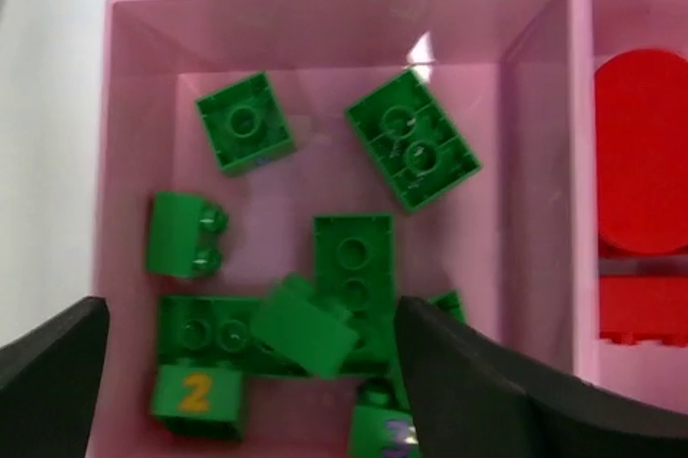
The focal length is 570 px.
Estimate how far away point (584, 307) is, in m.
0.158
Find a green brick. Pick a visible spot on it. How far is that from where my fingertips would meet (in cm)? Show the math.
Where the fingertips would meet: pixel (250, 313), depth ≈ 14.9 cm
Green brick: pixel (416, 147), depth ≈ 21.6 cm
Ahead = object depth - fingertip depth = 21.6 - 14.9 = 6.7 cm
Right of the fingertips ≈ 6.2 cm
Down from the fingertips ≈ -5.3 cm
Distance = √(ahead² + right² + down²) = √(6.7² + 6.2² + (-5.3)²) = 10.6 cm
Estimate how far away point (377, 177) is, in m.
0.236
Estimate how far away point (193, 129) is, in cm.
25.1
